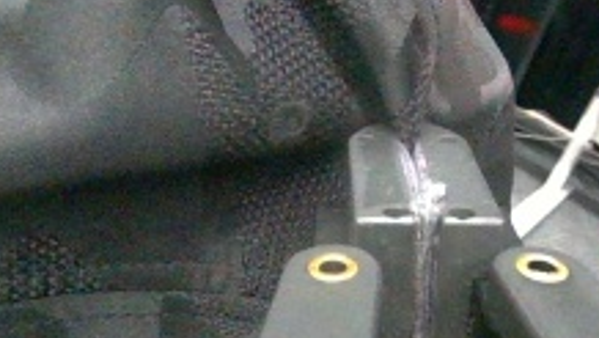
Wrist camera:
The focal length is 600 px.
1. Is the spot at pixel (x=567, y=158) more in the foreground than the spot at pixel (x=581, y=289)?
No.
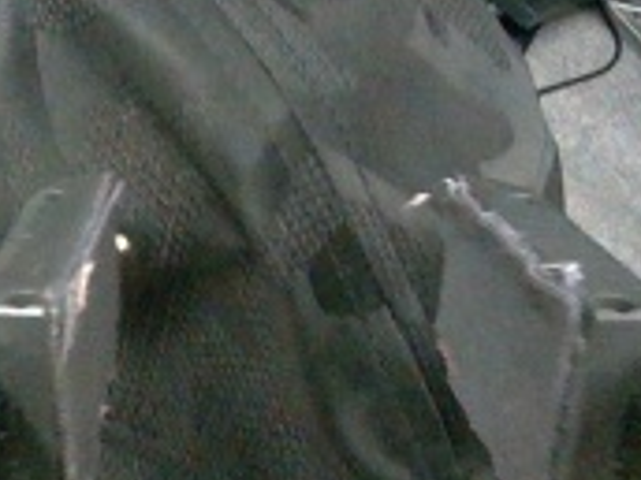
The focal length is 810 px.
2. Is the spot at pixel (x=575, y=53) more in the foreground than the spot at pixel (x=437, y=396)?
No.
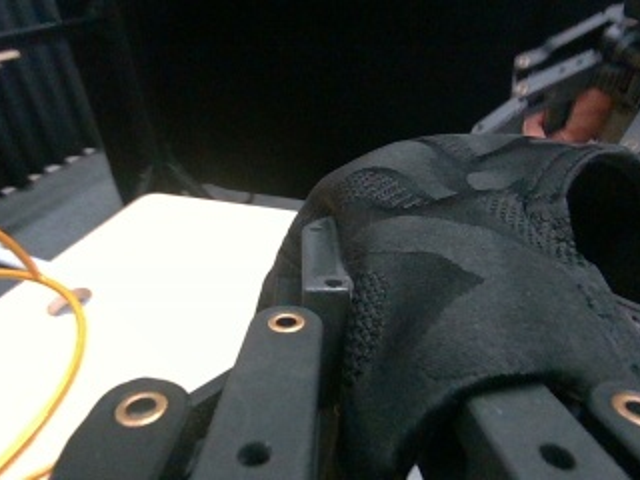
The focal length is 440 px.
3. Is the spot at pixel (x=305, y=349) more in the foreground than the spot at pixel (x=53, y=197)?
Yes.
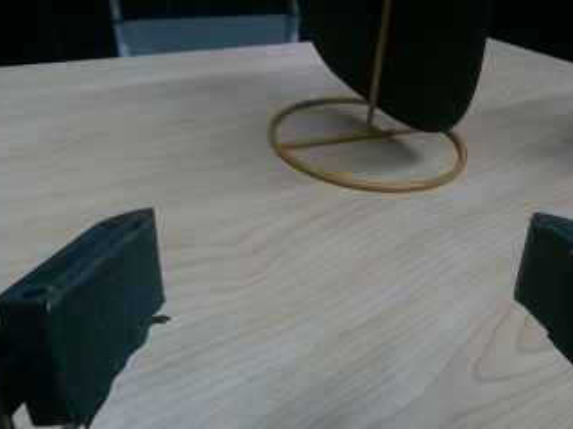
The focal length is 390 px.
4. Is the spot at pixel (x=129, y=193) more in the foreground than the spot at pixel (x=346, y=133)?
Yes.
